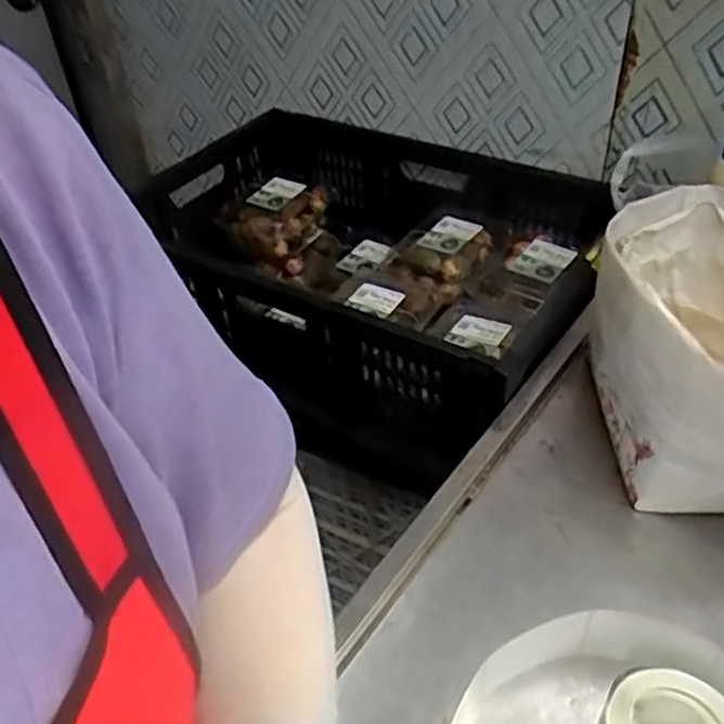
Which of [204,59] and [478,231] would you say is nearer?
[478,231]

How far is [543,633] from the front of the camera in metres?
0.486

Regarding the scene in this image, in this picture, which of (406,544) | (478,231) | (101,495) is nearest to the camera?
(101,495)

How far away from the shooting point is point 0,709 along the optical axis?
0.196 meters

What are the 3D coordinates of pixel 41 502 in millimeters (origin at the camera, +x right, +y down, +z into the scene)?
(-95, 42, 214)

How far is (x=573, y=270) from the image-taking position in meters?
0.941

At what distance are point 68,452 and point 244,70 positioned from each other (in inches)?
42.09

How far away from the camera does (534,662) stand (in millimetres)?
506

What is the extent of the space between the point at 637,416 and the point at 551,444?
0.369ft

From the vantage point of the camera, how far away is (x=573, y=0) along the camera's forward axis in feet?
2.784

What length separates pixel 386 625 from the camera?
0.551 m

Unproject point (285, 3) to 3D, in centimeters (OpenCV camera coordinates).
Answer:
(-11.2, -52.4, 105.4)

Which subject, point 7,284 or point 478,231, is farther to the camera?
point 478,231

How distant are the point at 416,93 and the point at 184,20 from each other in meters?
0.428

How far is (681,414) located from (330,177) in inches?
30.51

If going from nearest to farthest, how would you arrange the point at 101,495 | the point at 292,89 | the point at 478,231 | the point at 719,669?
1. the point at 101,495
2. the point at 719,669
3. the point at 478,231
4. the point at 292,89

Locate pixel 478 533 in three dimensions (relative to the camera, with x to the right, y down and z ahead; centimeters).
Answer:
(9.9, 14.6, 61.2)

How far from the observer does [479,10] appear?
90.7cm

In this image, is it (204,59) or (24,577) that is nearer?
(24,577)

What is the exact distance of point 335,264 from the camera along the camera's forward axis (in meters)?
1.125

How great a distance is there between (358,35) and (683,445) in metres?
0.749

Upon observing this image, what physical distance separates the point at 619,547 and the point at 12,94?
1.775 feet

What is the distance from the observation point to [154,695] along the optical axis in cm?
24.4
